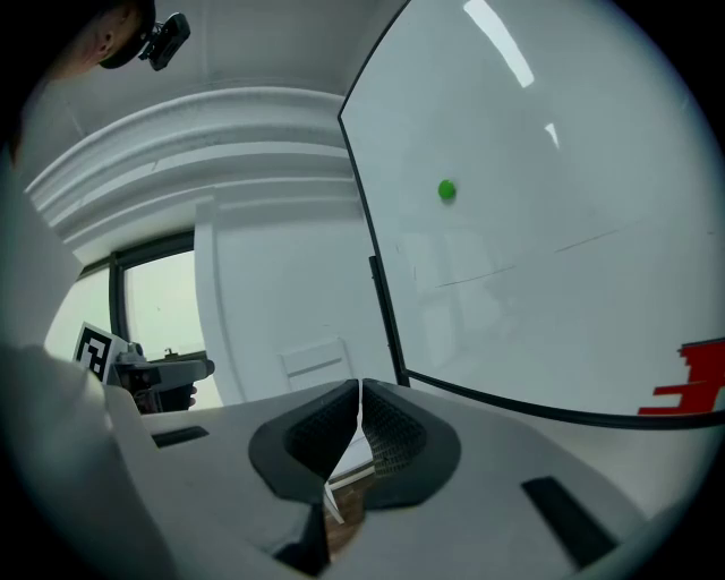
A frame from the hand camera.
how far away is the magnet seen at (448, 192) from the camera in this shot
Answer: 23.4 cm
Quick one: depth of the spot at pixel (455, 321)?
Answer: 27.8 cm
Depth estimate for the spot at pixel (492, 168), please.
Answer: 16.8 cm
what is distance between the spot at pixel (373, 344) and the magnet seen at (448, 192)
Answer: 96.3 cm
What depth does the camera see the spot at pixel (458, 175) at?
Answer: 21.4 cm
dist the spot at pixel (455, 321) to the spot at pixel (397, 289)?
Answer: 16.6 cm
